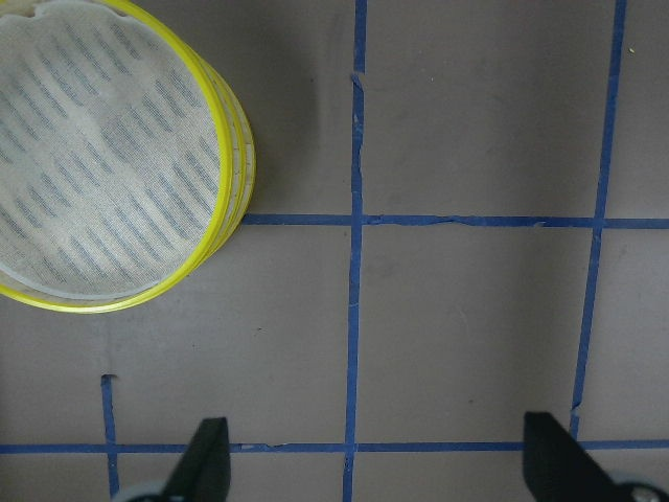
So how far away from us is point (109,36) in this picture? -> 34.5 cm
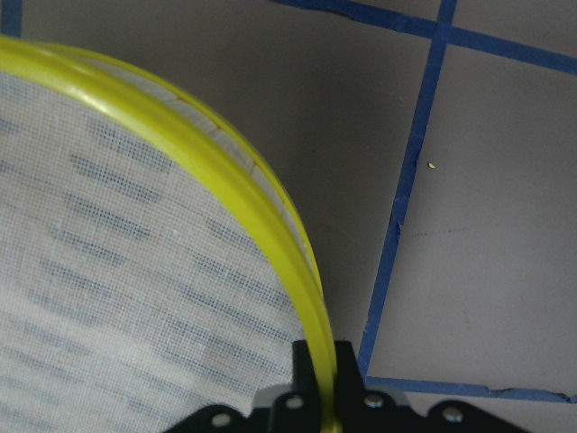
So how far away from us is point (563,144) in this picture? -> 27.7 cm
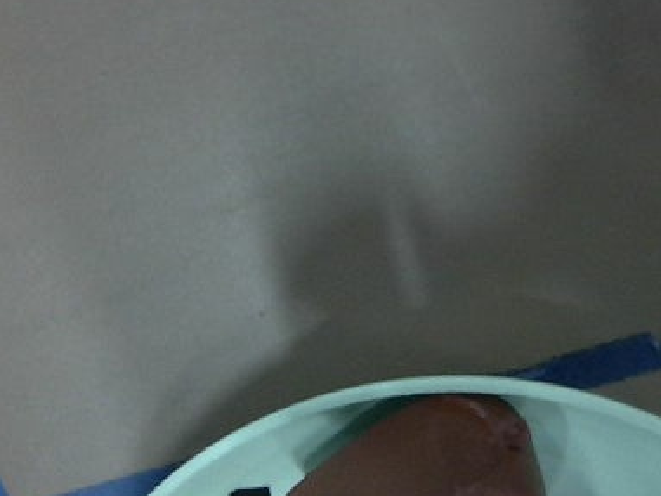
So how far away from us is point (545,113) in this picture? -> 17.6 cm
